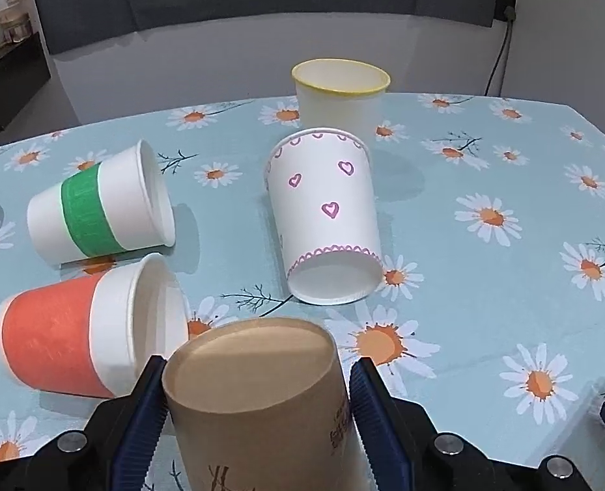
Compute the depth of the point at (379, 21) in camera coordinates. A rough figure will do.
877 mm

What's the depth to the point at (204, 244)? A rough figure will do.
272 mm

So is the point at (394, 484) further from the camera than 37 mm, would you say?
Yes

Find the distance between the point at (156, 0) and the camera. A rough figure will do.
748 mm

